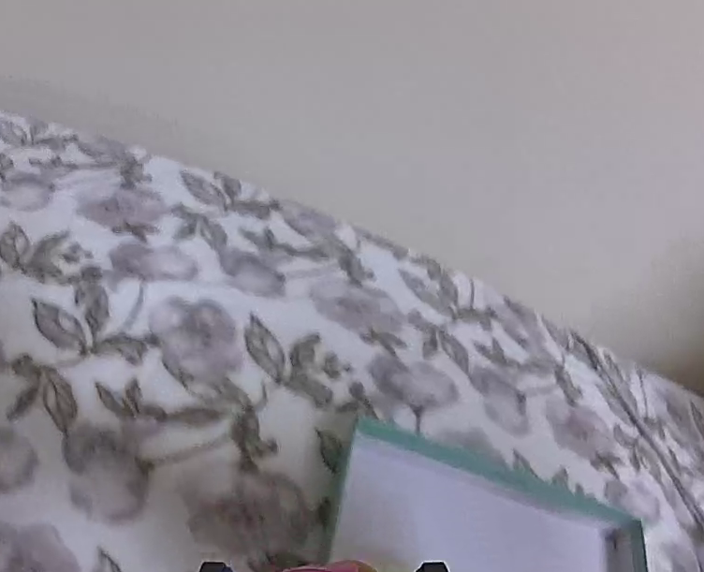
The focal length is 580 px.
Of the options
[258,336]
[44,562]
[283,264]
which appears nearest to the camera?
[44,562]

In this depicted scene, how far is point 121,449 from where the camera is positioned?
29.8cm

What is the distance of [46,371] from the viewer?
0.316 m

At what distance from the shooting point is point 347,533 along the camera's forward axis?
30.7 centimetres

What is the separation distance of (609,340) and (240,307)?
1.308 ft

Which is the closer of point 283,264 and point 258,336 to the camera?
point 258,336

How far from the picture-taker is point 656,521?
1.342ft

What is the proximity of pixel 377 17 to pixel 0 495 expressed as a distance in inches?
17.41

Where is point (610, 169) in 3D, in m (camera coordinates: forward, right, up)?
(0.485, 0.234, 0.117)

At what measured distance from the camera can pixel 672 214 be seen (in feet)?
1.622

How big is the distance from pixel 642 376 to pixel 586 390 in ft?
0.358

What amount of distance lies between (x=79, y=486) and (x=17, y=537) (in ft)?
0.151

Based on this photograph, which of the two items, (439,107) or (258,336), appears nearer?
(258,336)

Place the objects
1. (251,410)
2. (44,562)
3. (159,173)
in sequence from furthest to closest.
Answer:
1. (159,173)
2. (251,410)
3. (44,562)

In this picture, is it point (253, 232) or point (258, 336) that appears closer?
point (258, 336)

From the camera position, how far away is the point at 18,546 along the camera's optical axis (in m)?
0.234

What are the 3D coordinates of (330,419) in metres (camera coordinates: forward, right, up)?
(0.365, -0.014, -0.086)

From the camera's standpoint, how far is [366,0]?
0.443 metres

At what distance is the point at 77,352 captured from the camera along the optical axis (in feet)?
1.100

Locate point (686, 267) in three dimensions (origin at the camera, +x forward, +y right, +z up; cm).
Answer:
(52.0, 33.9, 3.8)

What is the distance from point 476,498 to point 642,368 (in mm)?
340

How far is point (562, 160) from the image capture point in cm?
49.0

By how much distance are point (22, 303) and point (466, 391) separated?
1.087ft
